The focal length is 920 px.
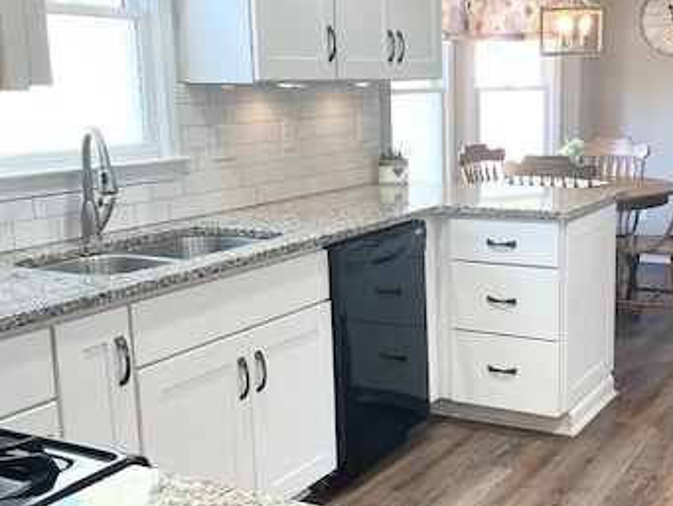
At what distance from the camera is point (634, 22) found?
674 cm

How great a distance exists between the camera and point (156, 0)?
125 inches

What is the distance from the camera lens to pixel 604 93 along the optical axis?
6943 mm

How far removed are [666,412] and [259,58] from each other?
2.19m

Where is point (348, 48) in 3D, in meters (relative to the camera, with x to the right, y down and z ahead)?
(0.05, -0.77, 3.52)

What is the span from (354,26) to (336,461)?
162 centimetres

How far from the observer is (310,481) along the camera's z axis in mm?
2948

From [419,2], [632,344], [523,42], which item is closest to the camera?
[419,2]

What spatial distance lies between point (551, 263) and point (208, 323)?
140 centimetres

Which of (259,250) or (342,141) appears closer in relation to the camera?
(259,250)

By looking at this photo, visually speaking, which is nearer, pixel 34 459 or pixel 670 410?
pixel 34 459

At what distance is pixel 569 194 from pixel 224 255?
1681 mm

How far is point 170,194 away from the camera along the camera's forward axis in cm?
323

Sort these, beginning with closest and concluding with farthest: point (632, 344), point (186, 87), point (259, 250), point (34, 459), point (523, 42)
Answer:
point (34, 459) < point (259, 250) < point (186, 87) < point (632, 344) < point (523, 42)

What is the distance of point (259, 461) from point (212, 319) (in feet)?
1.59

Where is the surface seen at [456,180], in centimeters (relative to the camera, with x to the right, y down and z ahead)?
(75, -45, 571)

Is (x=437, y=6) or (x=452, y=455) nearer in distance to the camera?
(x=452, y=455)

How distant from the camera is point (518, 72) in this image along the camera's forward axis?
635 cm

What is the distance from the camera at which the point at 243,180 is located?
352cm

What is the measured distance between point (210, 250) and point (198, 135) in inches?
18.2

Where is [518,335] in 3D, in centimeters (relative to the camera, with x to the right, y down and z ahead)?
(69, 31, 347)

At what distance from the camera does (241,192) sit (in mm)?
3519

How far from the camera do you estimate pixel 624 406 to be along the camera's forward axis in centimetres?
384
